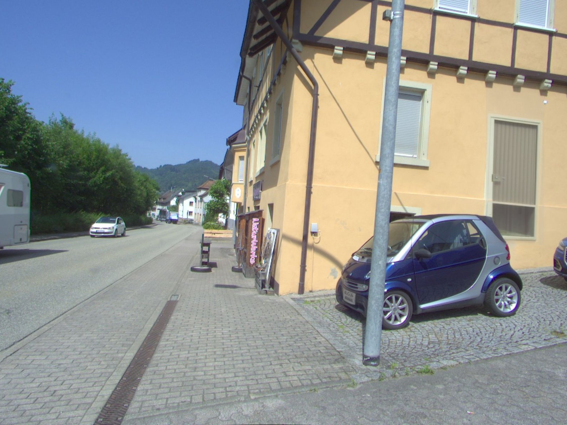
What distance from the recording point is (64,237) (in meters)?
21.2

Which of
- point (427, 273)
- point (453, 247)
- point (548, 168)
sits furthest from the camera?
point (548, 168)

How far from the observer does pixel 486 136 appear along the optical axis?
8.44 m

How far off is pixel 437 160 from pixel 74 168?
115ft

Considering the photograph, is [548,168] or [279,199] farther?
[548,168]

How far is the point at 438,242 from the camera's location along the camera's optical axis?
639 centimetres

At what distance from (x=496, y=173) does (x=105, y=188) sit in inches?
1668

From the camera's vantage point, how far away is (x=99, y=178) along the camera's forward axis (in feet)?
117

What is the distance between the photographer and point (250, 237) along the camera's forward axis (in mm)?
9907

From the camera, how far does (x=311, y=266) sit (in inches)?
297

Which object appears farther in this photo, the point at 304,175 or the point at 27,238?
the point at 27,238

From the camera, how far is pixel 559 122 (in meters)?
8.84

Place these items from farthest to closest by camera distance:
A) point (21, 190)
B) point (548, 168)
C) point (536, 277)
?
1. point (21, 190)
2. point (548, 168)
3. point (536, 277)

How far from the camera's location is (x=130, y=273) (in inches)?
396

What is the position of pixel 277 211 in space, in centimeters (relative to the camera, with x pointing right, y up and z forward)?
(-14, 2, 823)

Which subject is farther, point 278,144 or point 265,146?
point 265,146

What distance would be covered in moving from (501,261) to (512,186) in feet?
13.0

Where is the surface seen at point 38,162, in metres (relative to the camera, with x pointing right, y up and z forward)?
(-16.26, 3.18, 22.44)

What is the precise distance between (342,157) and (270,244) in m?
2.45

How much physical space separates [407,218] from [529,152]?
189 inches

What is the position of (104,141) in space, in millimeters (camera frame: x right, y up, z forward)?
(-21374, 8139, 40841)

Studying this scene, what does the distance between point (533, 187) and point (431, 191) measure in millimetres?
2536

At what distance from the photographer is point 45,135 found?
26.1 metres
